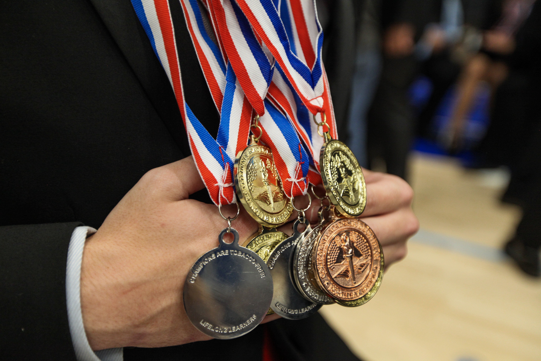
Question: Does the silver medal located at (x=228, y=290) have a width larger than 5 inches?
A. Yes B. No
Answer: B

